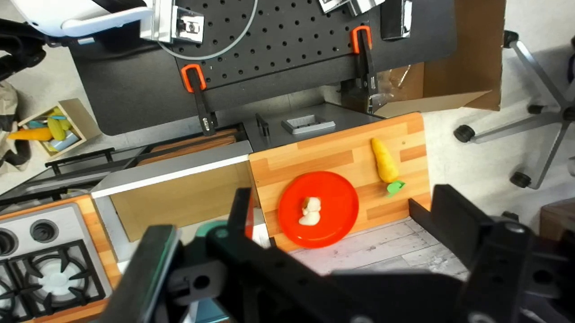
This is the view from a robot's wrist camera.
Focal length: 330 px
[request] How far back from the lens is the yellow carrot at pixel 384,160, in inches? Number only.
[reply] 27.7
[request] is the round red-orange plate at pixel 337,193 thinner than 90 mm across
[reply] nope
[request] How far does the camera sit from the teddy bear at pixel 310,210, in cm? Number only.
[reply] 72.4
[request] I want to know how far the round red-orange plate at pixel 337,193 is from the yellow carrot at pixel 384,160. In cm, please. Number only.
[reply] 12.6
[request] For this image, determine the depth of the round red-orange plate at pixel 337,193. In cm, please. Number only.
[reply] 73.8
